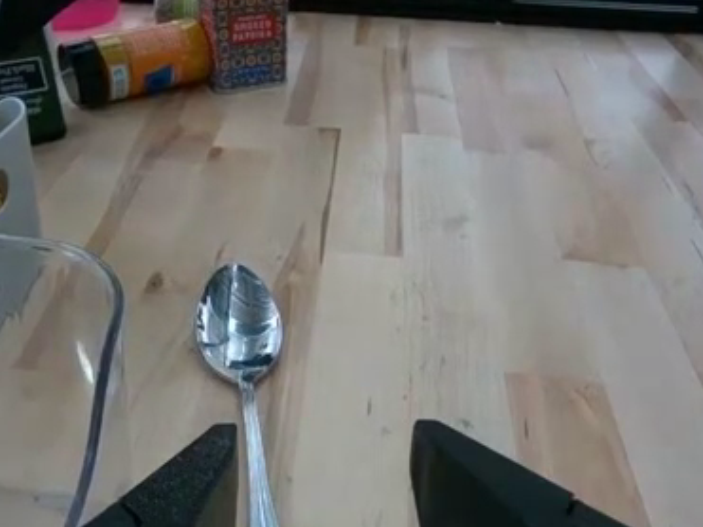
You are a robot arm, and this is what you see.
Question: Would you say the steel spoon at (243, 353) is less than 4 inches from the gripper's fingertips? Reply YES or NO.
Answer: NO.

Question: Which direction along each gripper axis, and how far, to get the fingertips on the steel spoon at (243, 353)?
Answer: Left: 0.9 inches, down: 1.6 inches, forward: 5.9 inches.

